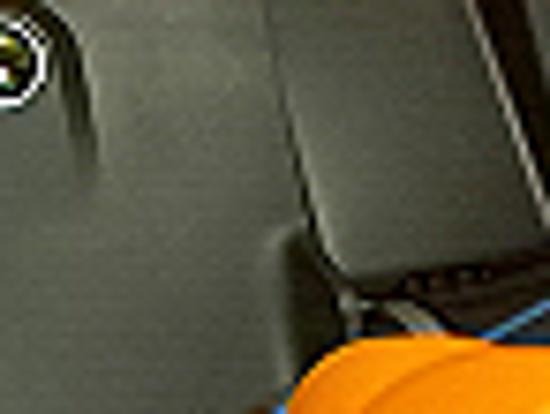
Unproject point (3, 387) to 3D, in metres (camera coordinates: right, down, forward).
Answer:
(-0.155, 0.104, 0.371)

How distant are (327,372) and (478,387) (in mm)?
54

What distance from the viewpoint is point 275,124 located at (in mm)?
451

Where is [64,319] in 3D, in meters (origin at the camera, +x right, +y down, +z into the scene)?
(-0.124, 0.066, 0.387)

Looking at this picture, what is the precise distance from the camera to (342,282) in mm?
434

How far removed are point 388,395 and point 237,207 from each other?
11.81 inches

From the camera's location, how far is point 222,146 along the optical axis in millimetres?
436

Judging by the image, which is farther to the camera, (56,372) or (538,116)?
(538,116)

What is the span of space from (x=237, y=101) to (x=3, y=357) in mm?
215

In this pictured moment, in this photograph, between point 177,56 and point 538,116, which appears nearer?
point 177,56

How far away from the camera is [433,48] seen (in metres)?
0.515

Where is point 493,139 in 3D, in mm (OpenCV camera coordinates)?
(152, -47, 510)

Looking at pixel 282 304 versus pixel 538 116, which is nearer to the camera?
pixel 282 304

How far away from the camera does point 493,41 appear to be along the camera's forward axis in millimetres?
534

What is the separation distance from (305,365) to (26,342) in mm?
167

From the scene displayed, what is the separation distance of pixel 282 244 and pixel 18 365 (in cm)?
17.5

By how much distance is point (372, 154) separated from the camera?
0.478 m

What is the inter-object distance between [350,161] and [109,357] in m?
0.206

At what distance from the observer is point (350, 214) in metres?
0.466

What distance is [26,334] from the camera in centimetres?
38.0

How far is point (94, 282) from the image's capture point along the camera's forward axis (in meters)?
0.396
